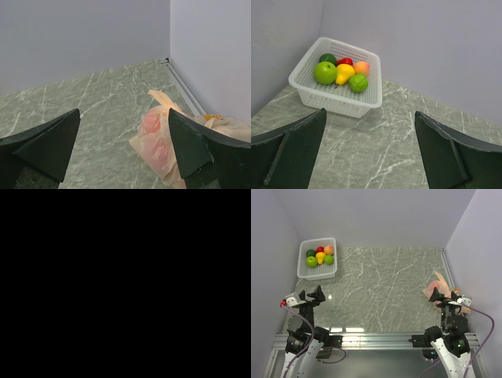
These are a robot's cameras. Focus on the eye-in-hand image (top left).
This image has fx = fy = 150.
| forward distance from fingertips along the gripper's pointing direction to the knot at pixel 159,95 | 18 centimetres |
| forward distance from fingertips along the gripper's pointing direction to the crinkly translucent plastic bag at pixel 157,137 | 6 centimetres |
| L/R of the knot at pixel 159,95 w.r.t. gripper | right |
